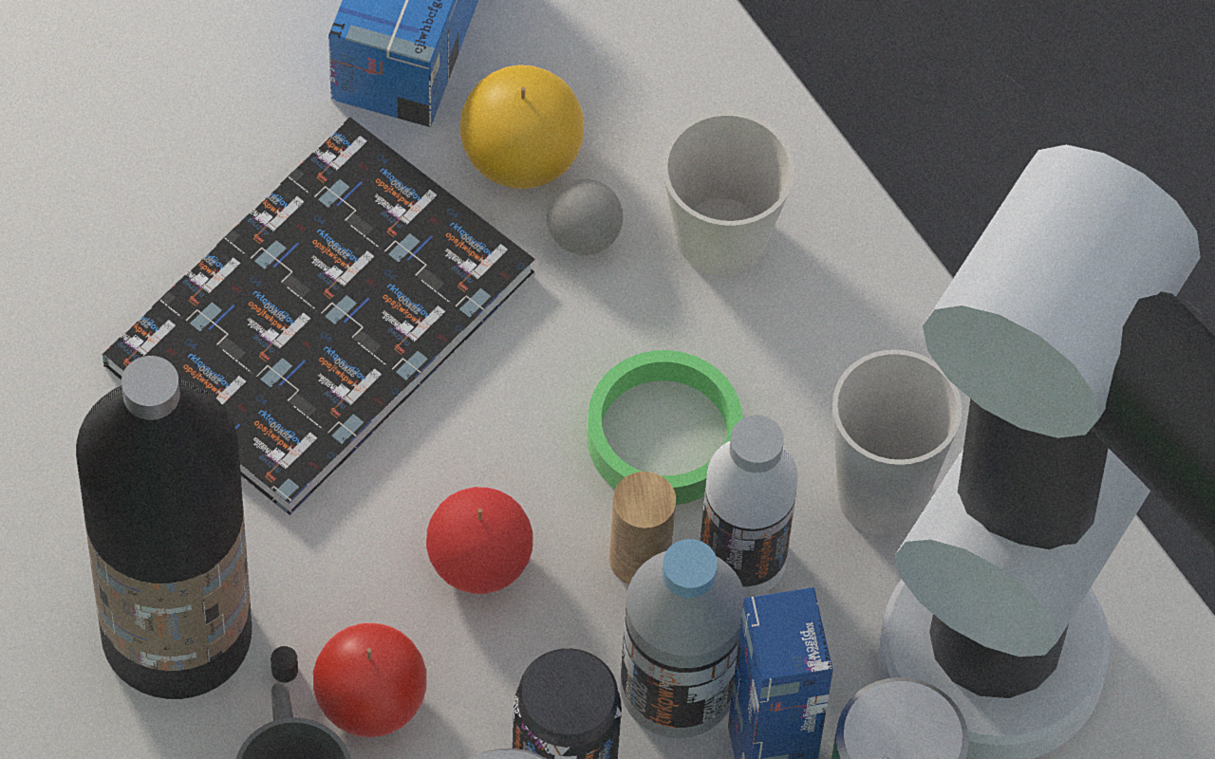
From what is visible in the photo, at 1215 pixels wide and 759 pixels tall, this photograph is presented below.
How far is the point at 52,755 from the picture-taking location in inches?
114.68

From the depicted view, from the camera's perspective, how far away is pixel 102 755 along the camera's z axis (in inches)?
114.72

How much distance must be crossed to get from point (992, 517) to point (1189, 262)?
220mm

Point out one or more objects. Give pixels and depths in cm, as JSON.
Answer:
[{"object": "cylinder", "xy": [640, 522], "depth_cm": 290.8}, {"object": "cup", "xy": [891, 437], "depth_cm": 299.5}]

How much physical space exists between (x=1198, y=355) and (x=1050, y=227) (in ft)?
0.321

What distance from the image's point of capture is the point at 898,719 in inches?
110.99

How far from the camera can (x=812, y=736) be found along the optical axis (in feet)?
9.311

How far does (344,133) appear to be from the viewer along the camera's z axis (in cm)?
309.3

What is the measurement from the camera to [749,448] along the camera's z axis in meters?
2.847

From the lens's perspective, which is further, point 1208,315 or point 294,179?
point 1208,315

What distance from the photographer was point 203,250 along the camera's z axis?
3.071m

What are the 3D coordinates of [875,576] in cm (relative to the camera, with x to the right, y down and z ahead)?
(15.8, 11.6, 298.2)

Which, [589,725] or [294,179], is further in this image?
[294,179]

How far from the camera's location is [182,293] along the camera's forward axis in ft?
9.967

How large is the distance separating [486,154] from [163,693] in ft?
1.270

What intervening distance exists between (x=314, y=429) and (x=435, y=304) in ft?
0.362

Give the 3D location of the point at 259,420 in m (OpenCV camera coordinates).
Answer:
(-0.206, 0.024, 3.000)

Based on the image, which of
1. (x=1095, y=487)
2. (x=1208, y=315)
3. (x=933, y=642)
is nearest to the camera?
(x=1095, y=487)
